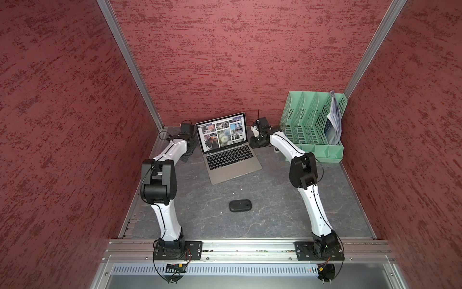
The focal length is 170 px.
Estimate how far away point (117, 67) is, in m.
0.814
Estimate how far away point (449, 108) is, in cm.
55.3
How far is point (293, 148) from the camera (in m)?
0.706
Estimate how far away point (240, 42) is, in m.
0.834
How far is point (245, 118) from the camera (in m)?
1.059
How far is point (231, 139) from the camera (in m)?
1.094
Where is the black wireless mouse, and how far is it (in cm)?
(238, 205), 86.8 cm
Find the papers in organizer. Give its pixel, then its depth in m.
(333, 127), 0.962 m
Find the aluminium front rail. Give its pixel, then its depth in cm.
(224, 251), 77.1 cm
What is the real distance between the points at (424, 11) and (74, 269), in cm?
154.7
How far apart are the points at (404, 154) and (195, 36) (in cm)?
103.2
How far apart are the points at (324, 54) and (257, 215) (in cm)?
87.3
